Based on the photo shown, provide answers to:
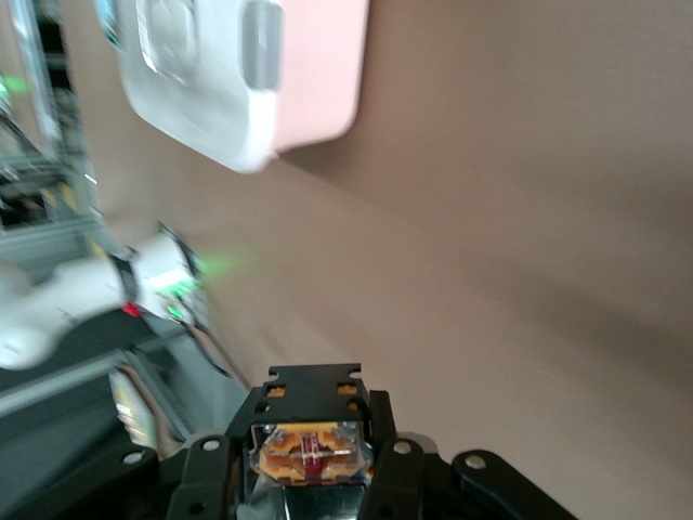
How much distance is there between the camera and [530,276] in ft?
1.255

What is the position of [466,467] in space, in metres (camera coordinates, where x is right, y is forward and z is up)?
(0.030, 0.107, -0.053)

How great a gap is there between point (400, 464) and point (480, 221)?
0.329 m

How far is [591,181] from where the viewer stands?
0.325 metres

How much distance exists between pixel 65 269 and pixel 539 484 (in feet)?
2.991

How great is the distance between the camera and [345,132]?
1.634 feet

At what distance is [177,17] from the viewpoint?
1.364ft

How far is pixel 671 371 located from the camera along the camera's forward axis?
320mm

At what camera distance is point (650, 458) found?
35.0 cm

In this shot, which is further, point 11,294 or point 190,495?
point 11,294

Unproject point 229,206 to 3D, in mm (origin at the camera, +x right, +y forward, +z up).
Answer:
(-217, 757, 100)

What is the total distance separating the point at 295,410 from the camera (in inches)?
5.05

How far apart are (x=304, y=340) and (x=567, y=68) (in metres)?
0.529

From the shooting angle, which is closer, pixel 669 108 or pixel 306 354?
pixel 669 108

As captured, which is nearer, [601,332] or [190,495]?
[190,495]

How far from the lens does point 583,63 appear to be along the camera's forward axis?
30.8cm

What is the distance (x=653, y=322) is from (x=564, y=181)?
5.05 inches

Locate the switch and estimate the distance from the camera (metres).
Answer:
(311, 451), 0.121 metres
